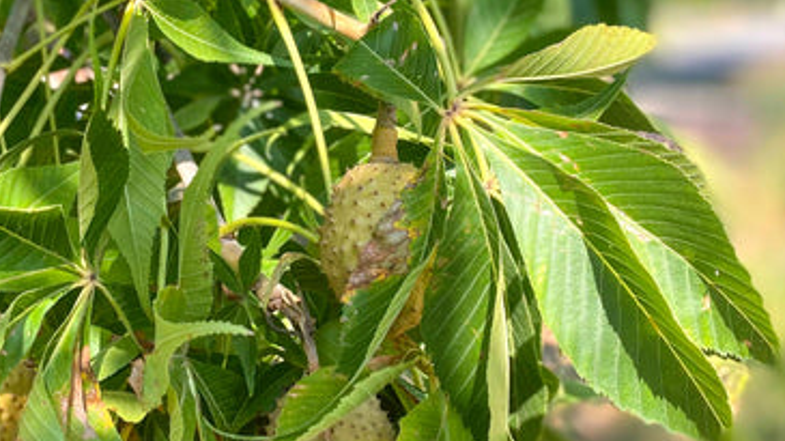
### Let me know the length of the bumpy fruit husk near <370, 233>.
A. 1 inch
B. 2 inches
B

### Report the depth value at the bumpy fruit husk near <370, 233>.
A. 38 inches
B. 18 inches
B

